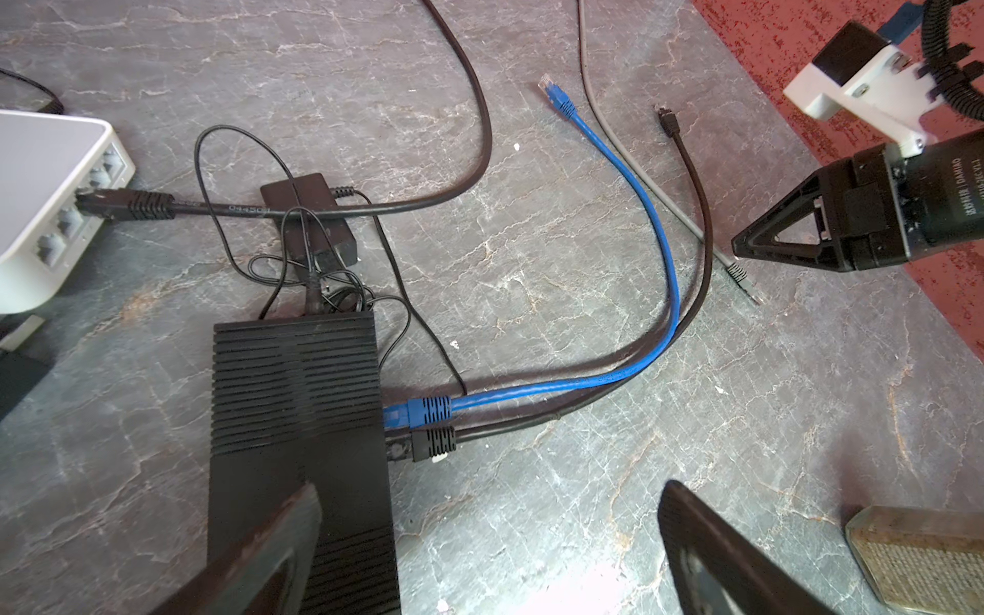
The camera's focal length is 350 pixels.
hmm, the blue plug at column 421, row 413... left of my hand or right?
A) right B) left

B

How close are the fingertips to the black switch at column 298, row 426, distance-wise?
A) 9.6 cm B) 13.6 cm C) 6.8 cm

A

Which way must you shift to be aligned with the black plug at column 433, row 445: left or right?
A) left B) right

A

